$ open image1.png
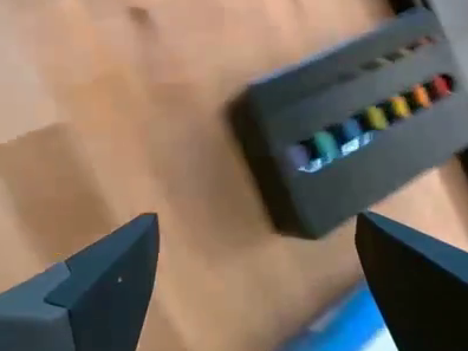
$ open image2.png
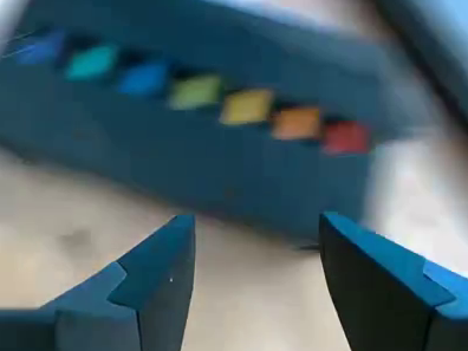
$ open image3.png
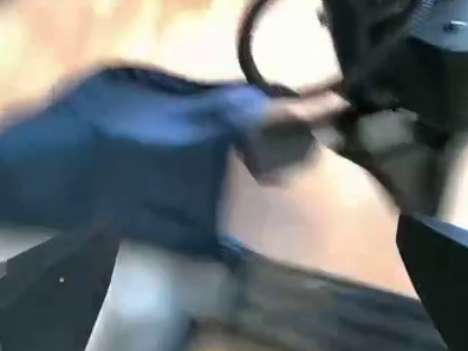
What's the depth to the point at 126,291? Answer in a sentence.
It's about 10.6 in away.

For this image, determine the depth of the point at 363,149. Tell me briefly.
Looks like 7.3 in.

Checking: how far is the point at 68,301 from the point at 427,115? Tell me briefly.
About 5.9 in, straight-line.

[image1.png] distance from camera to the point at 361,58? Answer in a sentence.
Its depth is about 10.1 in.

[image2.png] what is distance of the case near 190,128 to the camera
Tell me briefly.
About 6.6 in from the camera.

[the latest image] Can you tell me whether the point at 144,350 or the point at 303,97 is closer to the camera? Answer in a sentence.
The nearer one is the point at 303,97.

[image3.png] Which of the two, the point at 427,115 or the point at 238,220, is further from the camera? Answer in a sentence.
I think the point at 238,220.

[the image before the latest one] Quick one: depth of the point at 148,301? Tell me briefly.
Close to 2.4 in.

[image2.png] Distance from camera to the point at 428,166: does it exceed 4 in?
Yep

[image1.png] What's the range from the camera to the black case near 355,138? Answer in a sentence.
It's roughly 9.7 in from the lens.

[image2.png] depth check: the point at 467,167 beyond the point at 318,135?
Yep

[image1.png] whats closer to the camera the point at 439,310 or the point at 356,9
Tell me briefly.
Going with the point at 439,310.

